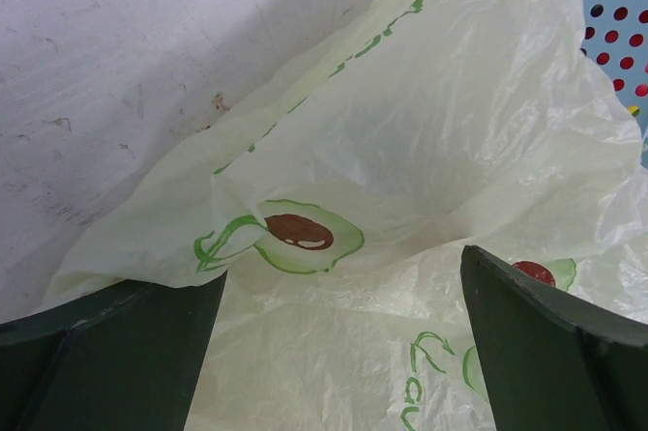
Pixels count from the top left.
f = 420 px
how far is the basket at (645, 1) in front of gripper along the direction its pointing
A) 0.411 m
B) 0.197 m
B) 0.197 m
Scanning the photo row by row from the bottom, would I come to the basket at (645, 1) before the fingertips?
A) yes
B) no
B) no
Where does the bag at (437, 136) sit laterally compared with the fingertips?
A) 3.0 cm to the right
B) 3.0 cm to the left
A) 3.0 cm to the right
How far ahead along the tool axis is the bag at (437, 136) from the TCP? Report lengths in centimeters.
1.4 cm
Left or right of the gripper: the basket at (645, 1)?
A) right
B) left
A) right
